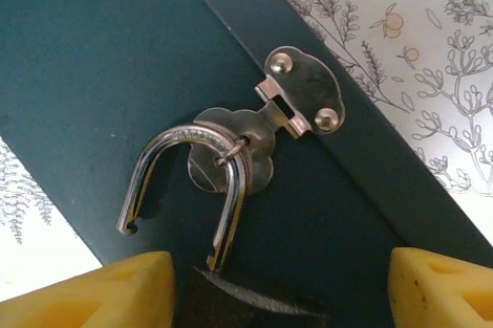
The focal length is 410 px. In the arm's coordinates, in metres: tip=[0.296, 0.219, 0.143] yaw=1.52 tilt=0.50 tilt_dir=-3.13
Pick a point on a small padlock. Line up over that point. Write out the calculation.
Small padlock: at (235, 318)
Where the gripper would land: (282, 263)
Error right in the picture ≈ -0.009 m
Error up in the picture ≈ -0.006 m
Picture right, in the arm's axes = (cos(yaw), sin(yaw)) = (cos(1.52), sin(1.52)) = (0.051, 0.999)
Picture up, in the arm's axes = (-sin(yaw), cos(yaw)) = (-0.999, 0.051)
Move = error right · picture right + error up · picture up = -0.009 · (0.051, 0.999) + (-0.006) · (-0.999, 0.051) = (0.006, -0.009) m
New position = tip + move = (0.296, 0.219) + (0.006, -0.009) = (0.302, 0.210) m
Length of the move = √(0.006² + (-0.009)²) = 0.011 m
Lined up to begin with (within 0.02 m)? 0.011 < 0.02, so yes
